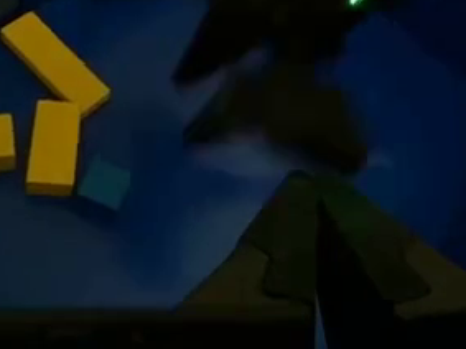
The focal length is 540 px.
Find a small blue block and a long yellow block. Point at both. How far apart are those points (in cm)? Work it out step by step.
Small blue block: pixel (106, 178), depth ≈ 36.3 cm
Long yellow block: pixel (55, 132), depth ≈ 35.5 cm
Offset in the image plane ≈ 4.5 cm
Depth offset = 36.3 − 35.5 = 0.8 cm
Distance = √(offset in the image plane² + depth offset²) = √(4.5² + 0.8²) = 4.6 cm
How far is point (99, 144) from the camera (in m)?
0.386
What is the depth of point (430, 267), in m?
0.066
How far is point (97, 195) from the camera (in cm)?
35.6
